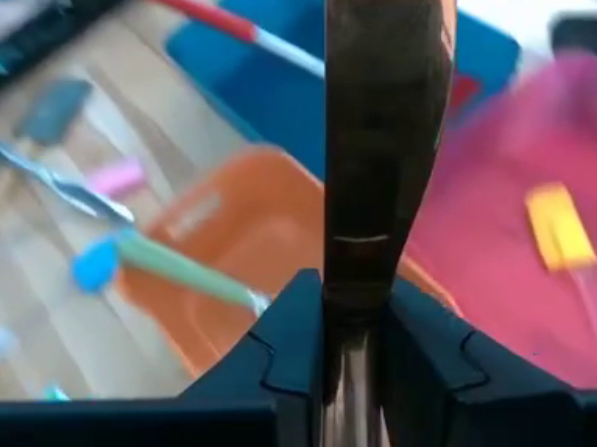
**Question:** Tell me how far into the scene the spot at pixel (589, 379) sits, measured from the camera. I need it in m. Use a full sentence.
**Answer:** From where the picture was taken, the spot at pixel (589, 379) is about 0.310 m away.

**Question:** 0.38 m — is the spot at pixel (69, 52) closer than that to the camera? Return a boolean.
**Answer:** false

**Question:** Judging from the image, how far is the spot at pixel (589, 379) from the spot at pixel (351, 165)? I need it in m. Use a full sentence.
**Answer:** The spot at pixel (589, 379) and the spot at pixel (351, 165) sit about 0.309 m from each other.

